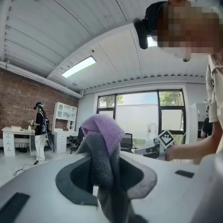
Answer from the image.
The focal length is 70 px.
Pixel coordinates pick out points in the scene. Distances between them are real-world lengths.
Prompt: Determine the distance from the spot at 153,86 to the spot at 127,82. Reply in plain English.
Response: The distance of the spot at 153,86 from the spot at 127,82 is about 0.95 meters.

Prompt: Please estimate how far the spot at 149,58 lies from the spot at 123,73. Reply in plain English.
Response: The direct distance between the spot at 149,58 and the spot at 123,73 works out to 0.93 meters.

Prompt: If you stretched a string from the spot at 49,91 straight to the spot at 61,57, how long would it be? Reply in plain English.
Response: Going straight from the spot at 49,91 to the spot at 61,57 covers 1.61 meters.

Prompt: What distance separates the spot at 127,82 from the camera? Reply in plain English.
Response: The spot at 127,82 is at a depth of 2.66 meters.

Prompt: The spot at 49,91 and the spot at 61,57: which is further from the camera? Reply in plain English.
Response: As for the spot at 49,91 and the spot at 61,57, the farther away is the spot at 49,91.

